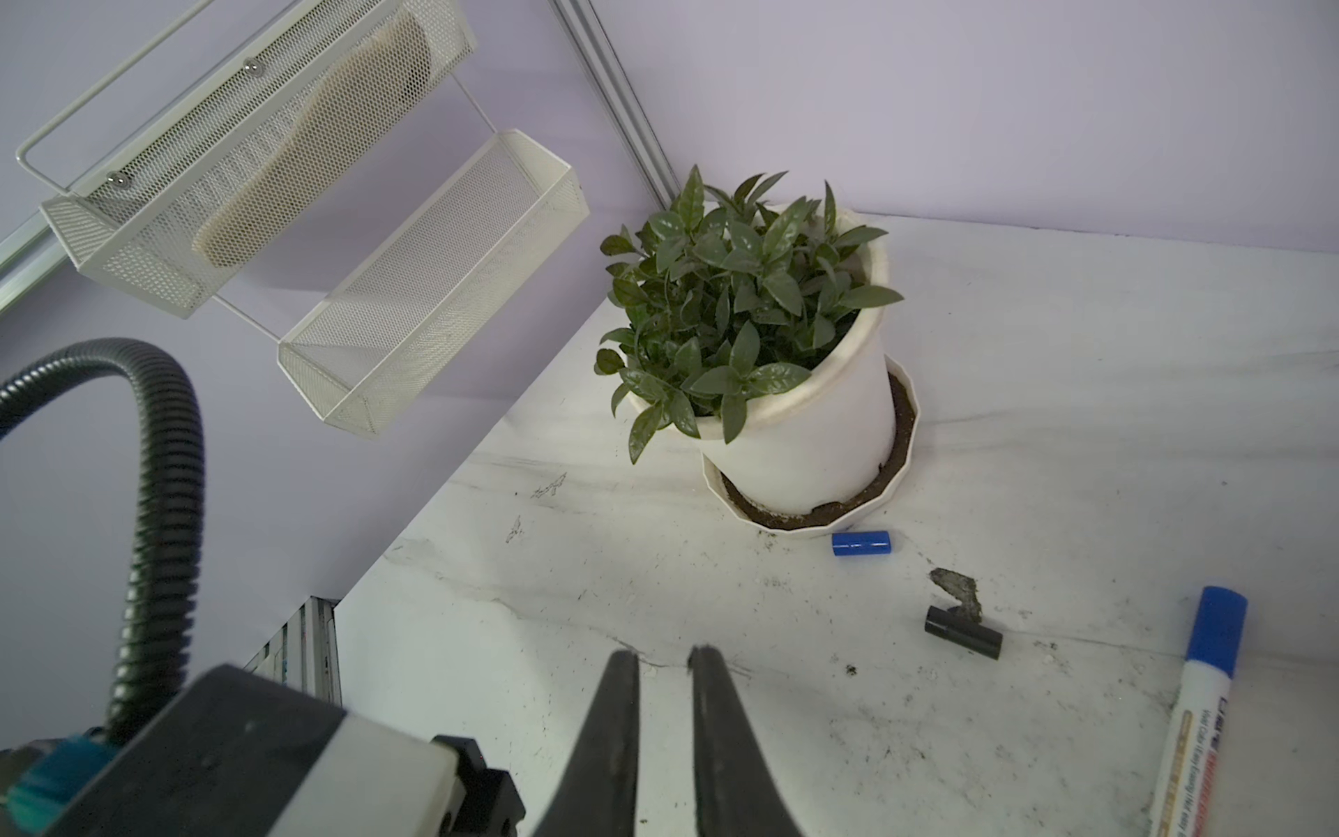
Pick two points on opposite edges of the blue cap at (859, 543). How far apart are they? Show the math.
True size ≈ 3.5 cm
Opposite edges: (832, 545), (890, 541)
Size in the image = √((890 − 832)² + (545 − 541)²) = 58 px
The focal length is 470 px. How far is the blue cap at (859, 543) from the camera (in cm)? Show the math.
Distance = focal length × true size / size in the image = 470 × 3.5 / 58 = 28.4 cm
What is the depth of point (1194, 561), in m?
0.23
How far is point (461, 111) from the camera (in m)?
0.52
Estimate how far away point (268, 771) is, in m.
0.07
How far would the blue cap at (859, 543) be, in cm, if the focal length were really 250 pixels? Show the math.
Distance = focal length × true size / size in the image = 250 × 3.5 / 58 = 15.1 cm
